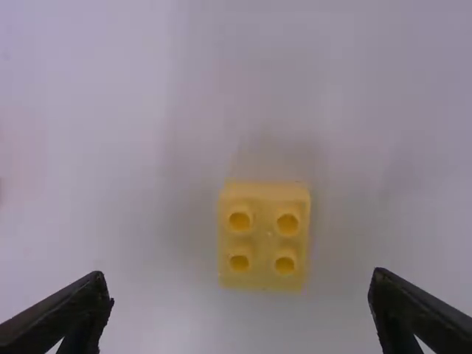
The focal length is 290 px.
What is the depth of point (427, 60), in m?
0.10
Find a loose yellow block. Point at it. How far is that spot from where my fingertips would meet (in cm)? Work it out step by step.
Where the fingertips would meet: at (239, 286), depth ≈ 9.5 cm
Loose yellow block: at (264, 237), depth ≈ 10.0 cm
Ahead = object depth − fingertip depth = 10.0 − 9.5 = 0.5 cm
Right of the fingertips ≈ 0.9 cm
Down from the fingertips ≈ -1.5 cm
Distance = √(ahead² + right² + down²) = √(0.5² + 0.9² + (-1.5)²) = 1.8 cm
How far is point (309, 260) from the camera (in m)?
0.12
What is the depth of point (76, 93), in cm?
11.4
